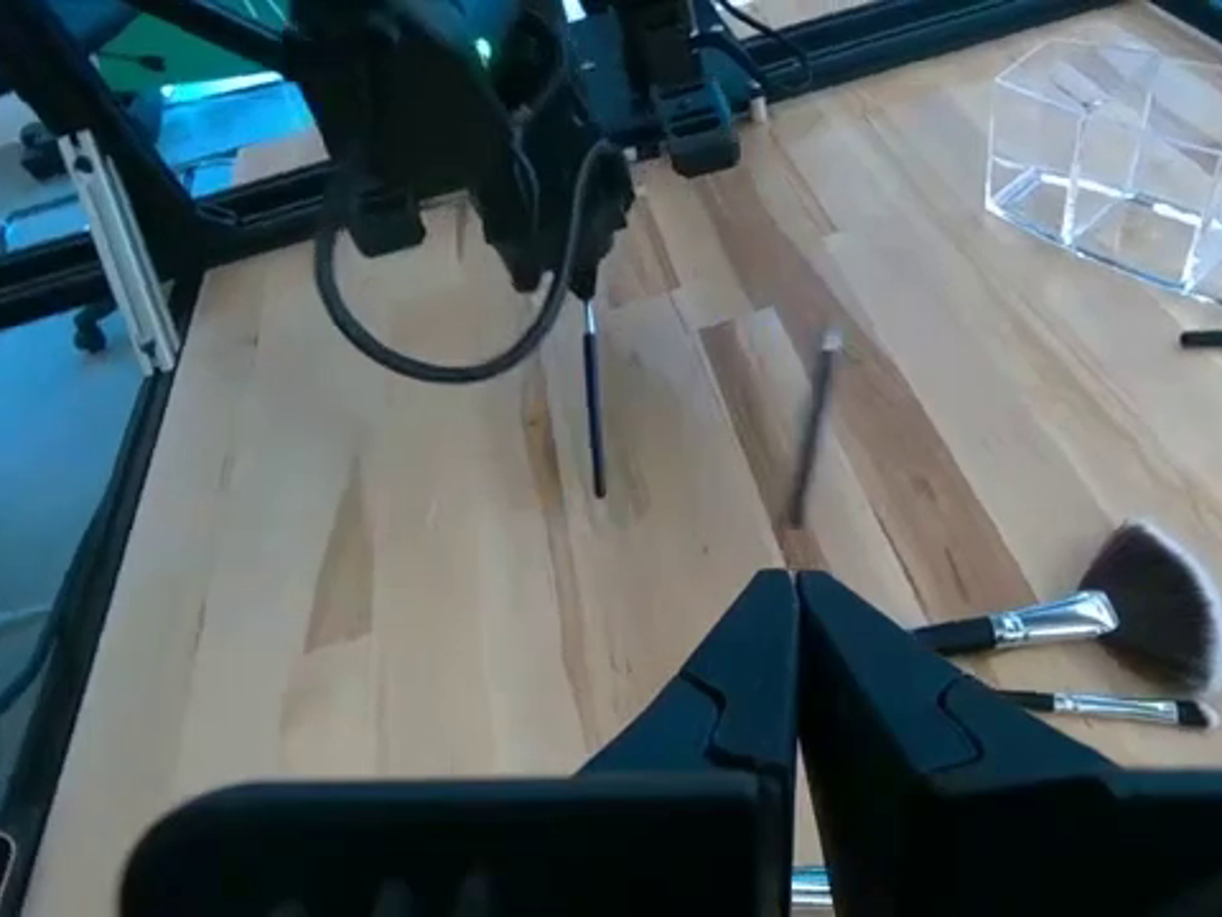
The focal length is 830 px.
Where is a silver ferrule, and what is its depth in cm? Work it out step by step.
Location: (1080, 615)
Endpoints: (999, 638), (1112, 608)
Apparent size = √((1112 − 999)² + (638 − 608)²) = 117 px
Physical size ≈ 4.3 cm
Distance = focal length × physical size ÷ apparent size = 830 × 4.3 ÷ 117 = 30.5 cm
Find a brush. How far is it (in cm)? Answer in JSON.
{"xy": [1144, 602], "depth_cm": 30.2}
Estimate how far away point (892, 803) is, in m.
0.066
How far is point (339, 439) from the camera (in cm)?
44.4
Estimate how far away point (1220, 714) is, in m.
0.282
